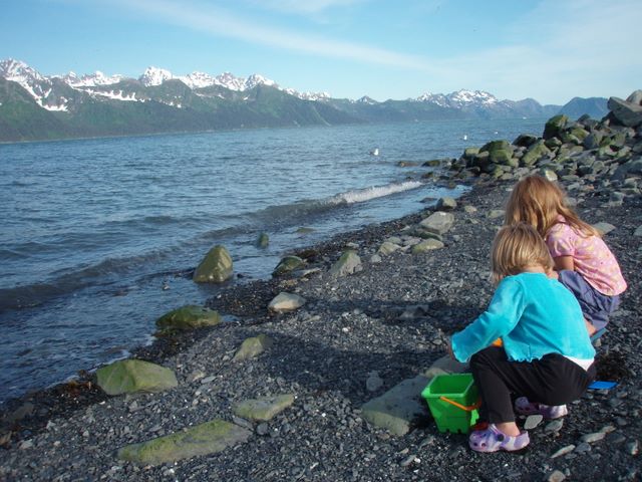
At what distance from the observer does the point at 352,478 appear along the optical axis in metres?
4.47

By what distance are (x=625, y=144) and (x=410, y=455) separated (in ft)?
102

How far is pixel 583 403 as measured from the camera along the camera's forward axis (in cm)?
490

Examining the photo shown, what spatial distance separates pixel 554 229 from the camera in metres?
5.46

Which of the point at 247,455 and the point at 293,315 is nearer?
the point at 247,455

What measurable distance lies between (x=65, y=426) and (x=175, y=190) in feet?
91.9

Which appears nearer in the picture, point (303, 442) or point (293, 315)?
point (303, 442)

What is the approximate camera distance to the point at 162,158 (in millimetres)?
70000

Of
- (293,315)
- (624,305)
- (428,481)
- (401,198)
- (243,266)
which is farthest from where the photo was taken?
(401,198)

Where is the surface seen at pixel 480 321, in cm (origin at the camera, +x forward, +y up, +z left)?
(427, -69, -137)

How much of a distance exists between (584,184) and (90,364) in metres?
19.3

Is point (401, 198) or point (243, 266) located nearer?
point (243, 266)

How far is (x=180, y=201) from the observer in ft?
92.8

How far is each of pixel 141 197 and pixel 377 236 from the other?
1879 cm

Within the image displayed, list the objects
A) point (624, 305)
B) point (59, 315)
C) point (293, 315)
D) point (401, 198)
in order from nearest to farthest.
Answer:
1. point (624, 305)
2. point (293, 315)
3. point (59, 315)
4. point (401, 198)

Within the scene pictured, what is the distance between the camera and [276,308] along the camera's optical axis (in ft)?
33.3

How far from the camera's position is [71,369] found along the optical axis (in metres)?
8.77

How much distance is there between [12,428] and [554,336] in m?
7.03

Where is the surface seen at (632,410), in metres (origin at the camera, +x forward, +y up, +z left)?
(4.65, -1.58, -2.92)

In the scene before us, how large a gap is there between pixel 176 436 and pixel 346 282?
602 cm

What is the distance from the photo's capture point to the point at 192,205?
1053 inches

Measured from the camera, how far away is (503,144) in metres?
34.4

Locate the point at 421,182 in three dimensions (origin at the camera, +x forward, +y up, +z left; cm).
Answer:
(3269, 386, -664)
